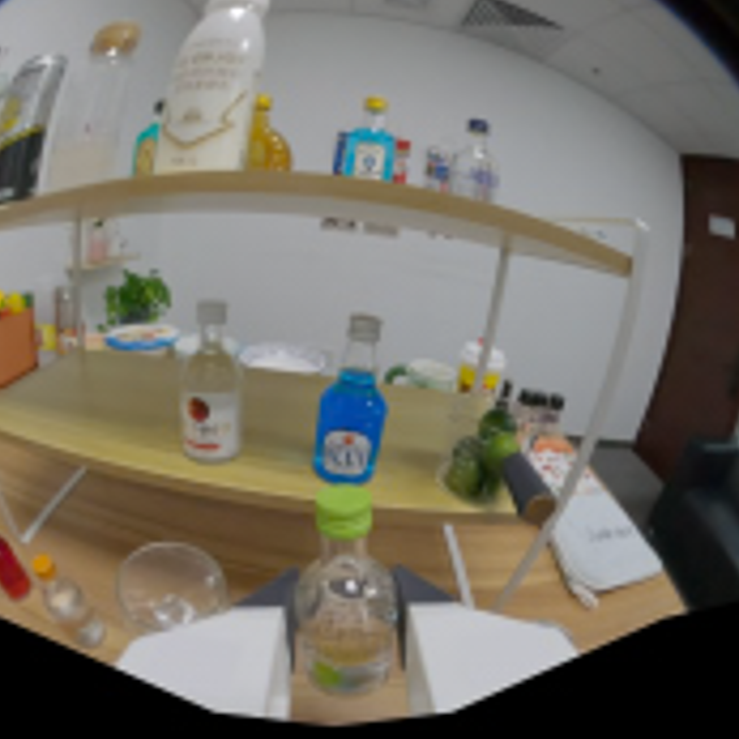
Of pixel [630, 425] and pixel [130, 591], the more remote from the camera is pixel [630, 425].
Of pixel [322, 425] and pixel [587, 484], the lower depth value goes to pixel [322, 425].
Comparing how far pixel [497, 621] and pixel [228, 331] are from the camera, the farther is pixel [228, 331].
The vector from pixel [497, 621] to pixel [130, 591] has a length of 18 centimeters.
The segment joining pixel [630, 425] and pixel [322, 425] has a length of 305 centimeters.
From pixel [587, 484] to pixel [249, 655] it is 65 centimeters.
Pixel [249, 655] has a depth from the camera of 6 centimeters.
